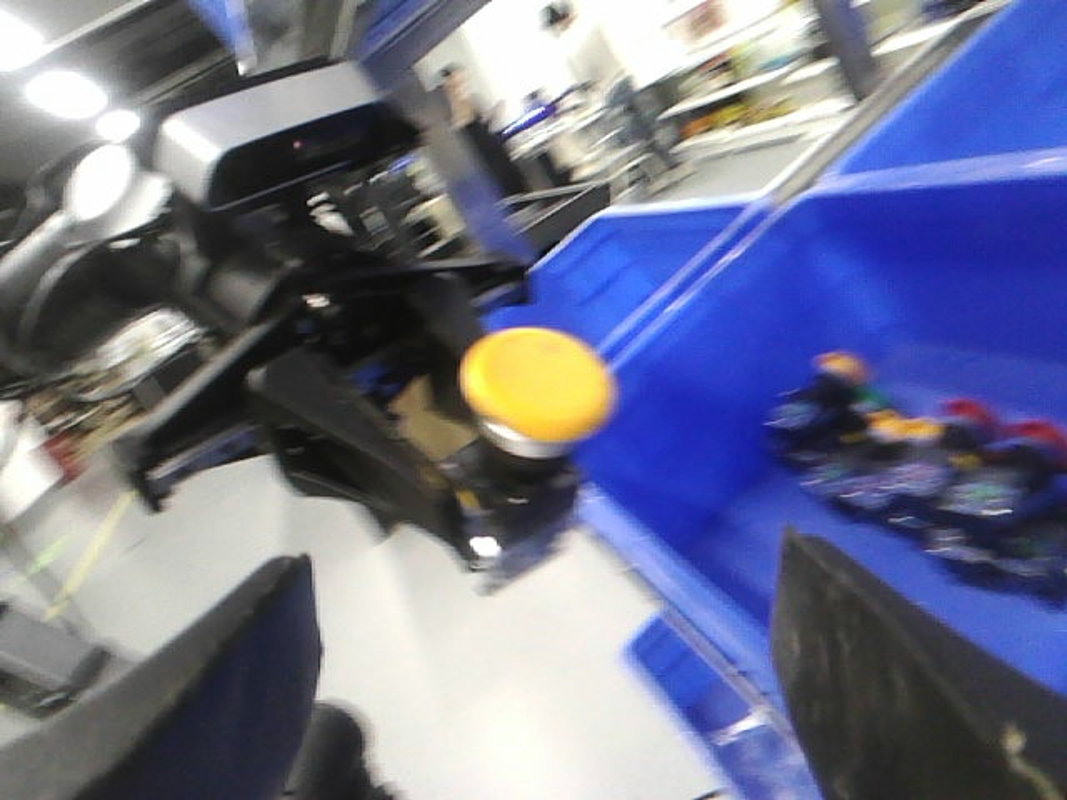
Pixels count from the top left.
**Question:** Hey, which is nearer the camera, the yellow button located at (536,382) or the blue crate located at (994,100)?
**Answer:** the yellow button

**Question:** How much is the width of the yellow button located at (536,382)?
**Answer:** 4.0 cm

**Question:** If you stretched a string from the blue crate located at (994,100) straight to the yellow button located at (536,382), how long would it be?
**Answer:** 67.2 cm

